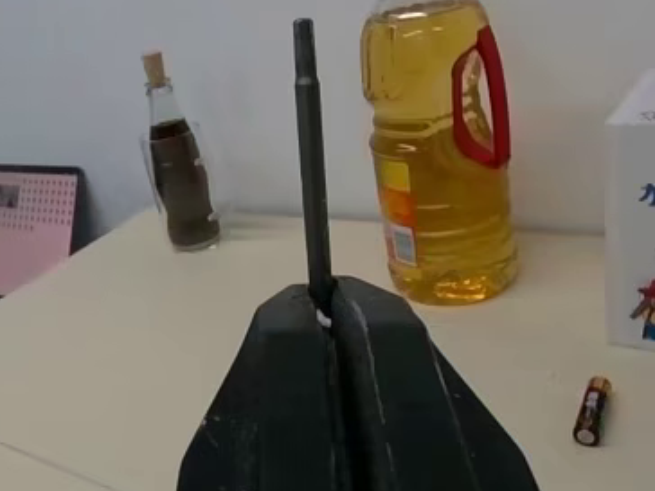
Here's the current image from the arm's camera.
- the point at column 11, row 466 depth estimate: 46.8 cm.
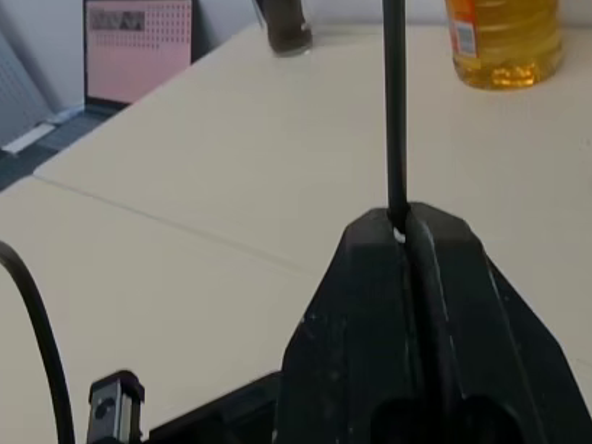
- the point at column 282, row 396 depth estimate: 6.4 cm.
